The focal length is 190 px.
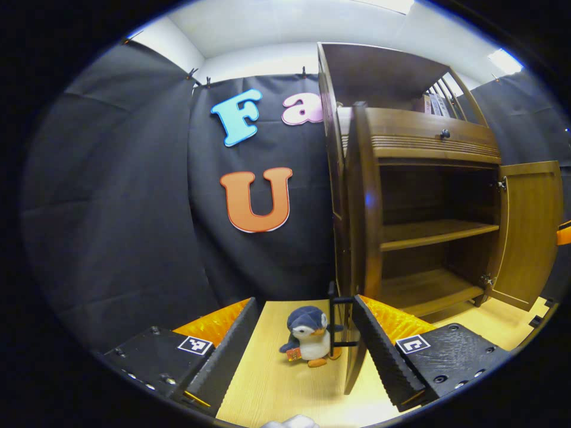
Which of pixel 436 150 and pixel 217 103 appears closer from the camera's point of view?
pixel 436 150

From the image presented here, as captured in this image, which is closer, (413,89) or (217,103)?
(413,89)

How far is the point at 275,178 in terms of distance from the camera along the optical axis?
2.561ft

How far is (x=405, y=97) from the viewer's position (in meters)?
0.59

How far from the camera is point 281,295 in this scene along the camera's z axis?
0.81 m

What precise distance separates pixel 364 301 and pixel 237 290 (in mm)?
824

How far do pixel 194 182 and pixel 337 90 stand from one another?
2.533 feet

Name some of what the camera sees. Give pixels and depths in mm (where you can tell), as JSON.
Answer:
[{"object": "light wooden floor", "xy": [281, 386]}, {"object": "small penguin plush", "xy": [307, 342], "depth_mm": 345}]

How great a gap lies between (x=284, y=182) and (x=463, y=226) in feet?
2.29

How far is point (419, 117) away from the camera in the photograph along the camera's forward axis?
317 millimetres

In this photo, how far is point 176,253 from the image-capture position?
609mm

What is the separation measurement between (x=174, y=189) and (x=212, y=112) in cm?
47.8

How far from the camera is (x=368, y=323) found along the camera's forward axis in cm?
9.6

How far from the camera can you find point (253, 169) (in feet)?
2.58

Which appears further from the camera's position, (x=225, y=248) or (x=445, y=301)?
(x=225, y=248)

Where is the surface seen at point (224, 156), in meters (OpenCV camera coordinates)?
(-0.278, -0.289, 0.789)

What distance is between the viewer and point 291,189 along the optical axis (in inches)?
30.60

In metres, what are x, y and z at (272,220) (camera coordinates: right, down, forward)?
(-0.056, 0.029, 0.786)
